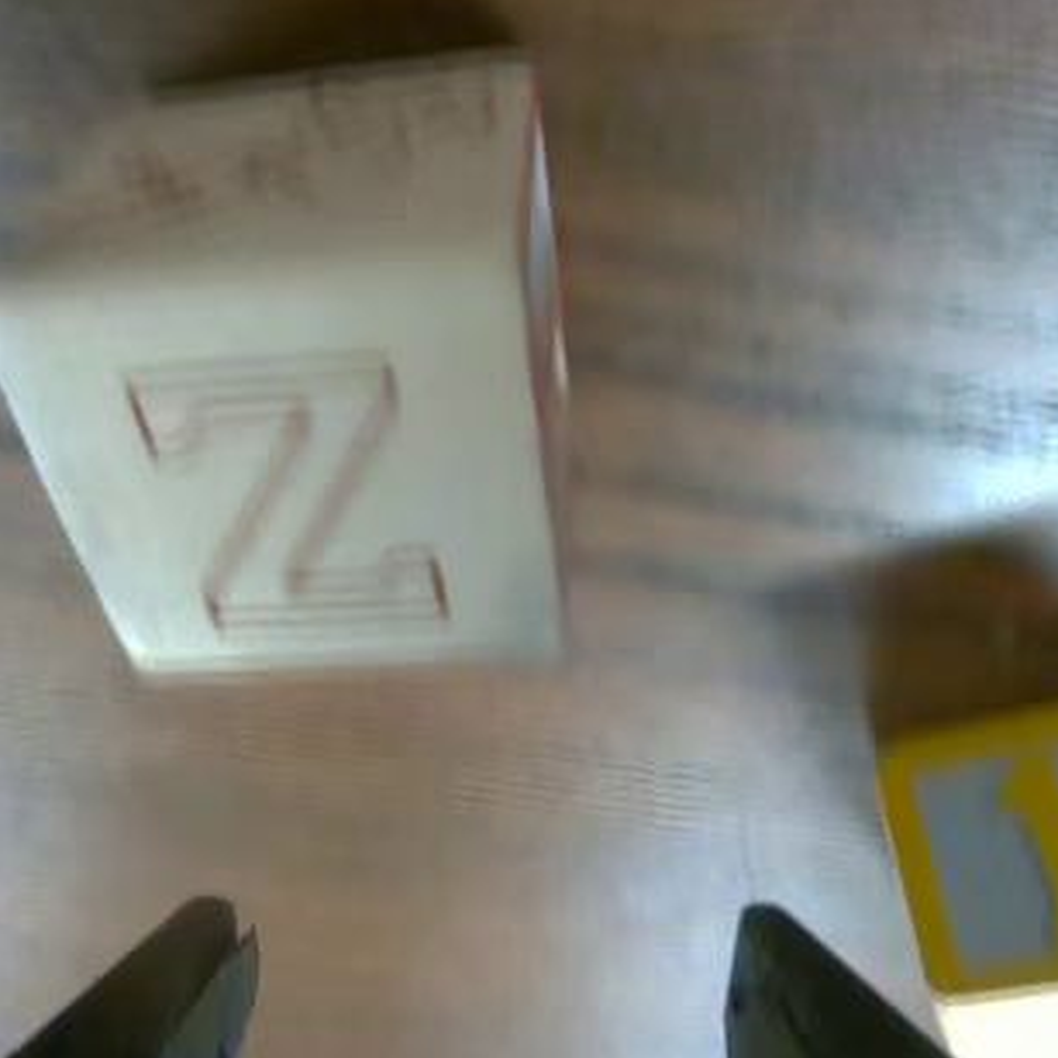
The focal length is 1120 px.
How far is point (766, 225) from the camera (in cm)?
8.5
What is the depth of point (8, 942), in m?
0.162
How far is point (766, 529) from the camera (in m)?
0.104
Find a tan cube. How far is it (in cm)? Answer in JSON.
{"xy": [270, 322], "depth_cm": 6.0}
